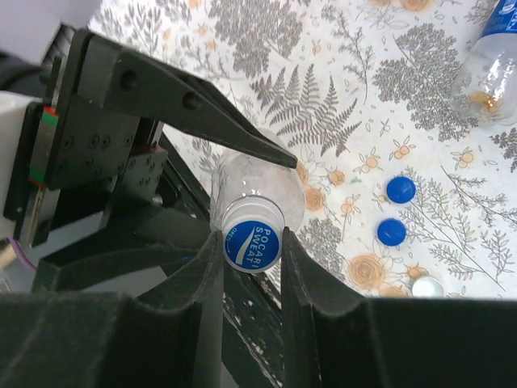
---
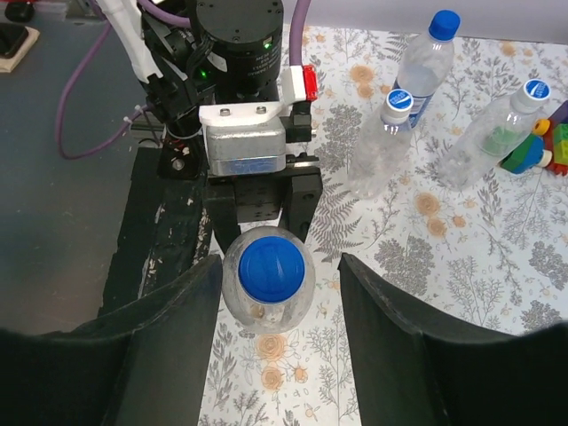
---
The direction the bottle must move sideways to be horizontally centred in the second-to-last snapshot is left.
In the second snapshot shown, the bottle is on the right.
